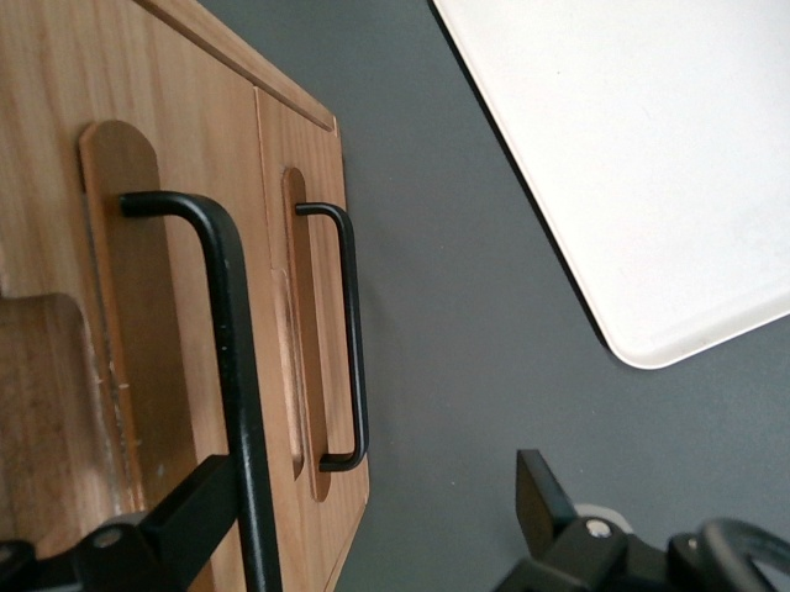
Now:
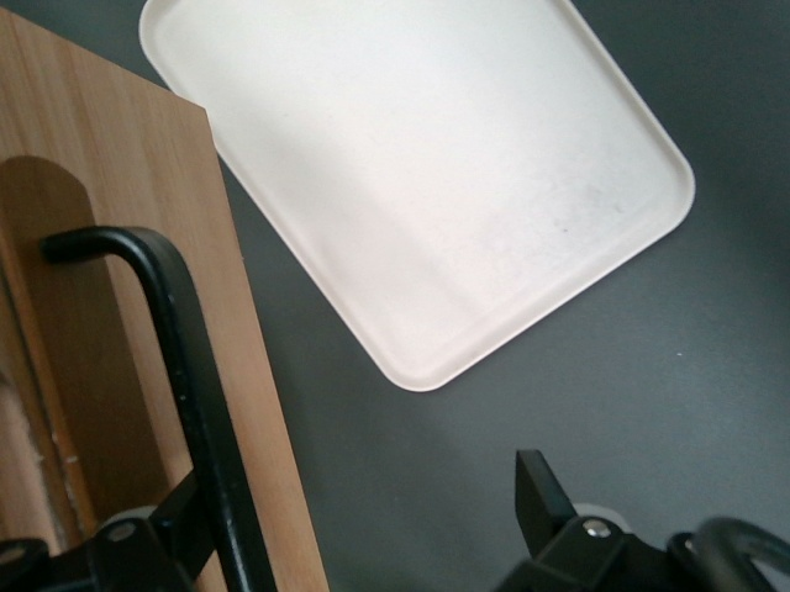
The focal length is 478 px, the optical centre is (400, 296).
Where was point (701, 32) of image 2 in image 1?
out of view
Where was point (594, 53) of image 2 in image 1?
out of view
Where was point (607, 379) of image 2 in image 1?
out of view
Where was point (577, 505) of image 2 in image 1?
[769, 501]
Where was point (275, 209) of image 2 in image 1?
[527, 165]
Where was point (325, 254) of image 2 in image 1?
[569, 219]
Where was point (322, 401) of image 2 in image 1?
[529, 365]
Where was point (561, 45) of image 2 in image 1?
out of view
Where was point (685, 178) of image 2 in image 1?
out of view
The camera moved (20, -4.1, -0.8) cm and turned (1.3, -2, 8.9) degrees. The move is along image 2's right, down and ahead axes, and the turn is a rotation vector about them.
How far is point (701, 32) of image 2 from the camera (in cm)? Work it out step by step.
Match in image 1: out of view, so can't triangulate
Estimated depth ≈ 32.1 cm
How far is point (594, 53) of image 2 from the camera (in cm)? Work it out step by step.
Match in image 1: out of view, so can't triangulate
Estimated depth ≈ 33.2 cm
